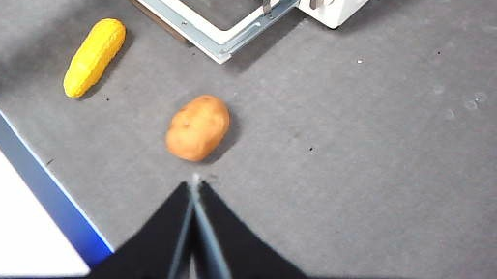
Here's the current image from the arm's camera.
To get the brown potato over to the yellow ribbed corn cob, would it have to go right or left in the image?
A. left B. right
A

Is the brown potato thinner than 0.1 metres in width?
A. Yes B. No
A

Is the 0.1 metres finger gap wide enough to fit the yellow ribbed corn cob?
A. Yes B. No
A

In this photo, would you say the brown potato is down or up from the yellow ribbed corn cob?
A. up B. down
B

